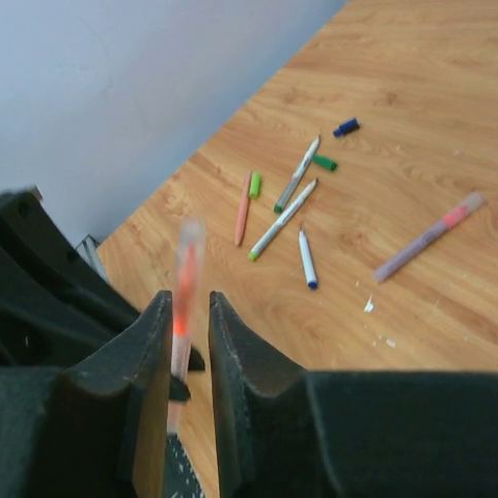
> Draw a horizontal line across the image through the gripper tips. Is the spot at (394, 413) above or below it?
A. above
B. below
B. below
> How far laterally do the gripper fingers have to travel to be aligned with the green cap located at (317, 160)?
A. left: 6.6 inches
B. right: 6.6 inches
B. right: 6.6 inches
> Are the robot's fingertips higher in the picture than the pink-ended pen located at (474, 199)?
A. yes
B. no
B. no
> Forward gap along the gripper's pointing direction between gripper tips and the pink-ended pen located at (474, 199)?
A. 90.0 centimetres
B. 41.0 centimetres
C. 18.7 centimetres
C. 18.7 centimetres
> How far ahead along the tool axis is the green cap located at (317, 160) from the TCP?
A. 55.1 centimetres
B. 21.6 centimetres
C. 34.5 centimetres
C. 34.5 centimetres
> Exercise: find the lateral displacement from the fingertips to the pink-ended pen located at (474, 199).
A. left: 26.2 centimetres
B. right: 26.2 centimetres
B. right: 26.2 centimetres
